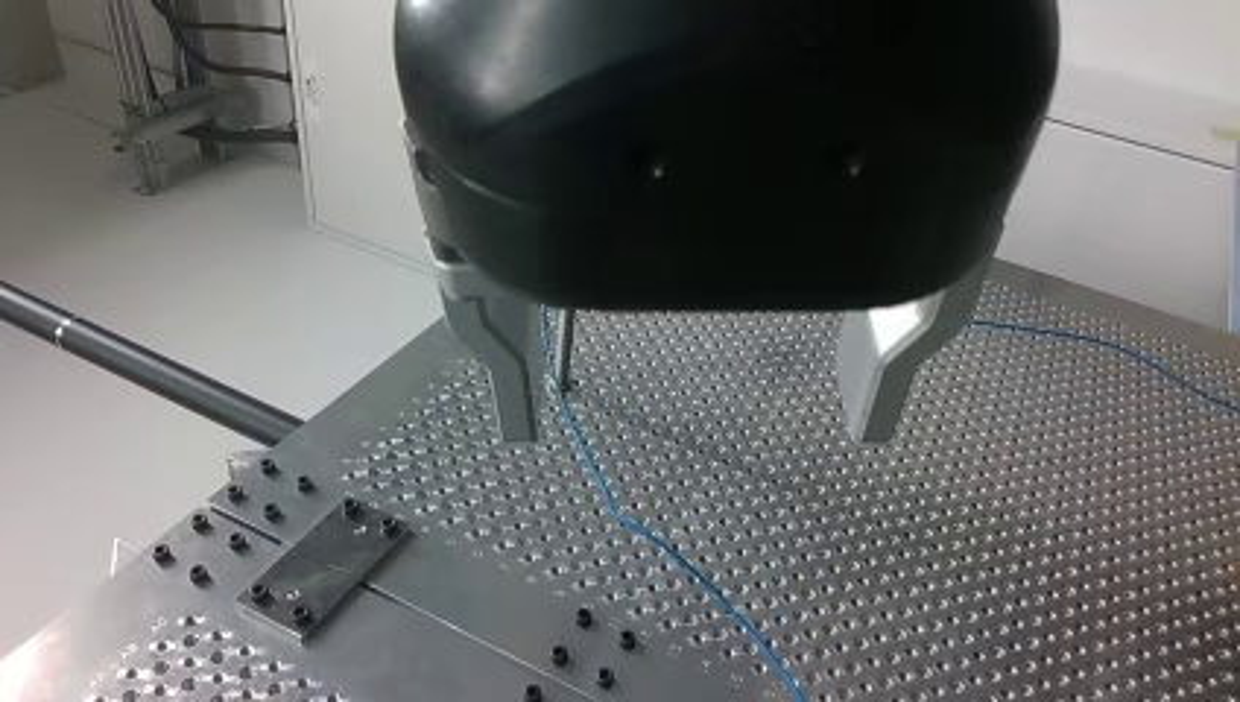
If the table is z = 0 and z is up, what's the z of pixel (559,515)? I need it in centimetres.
0.0 centimeters
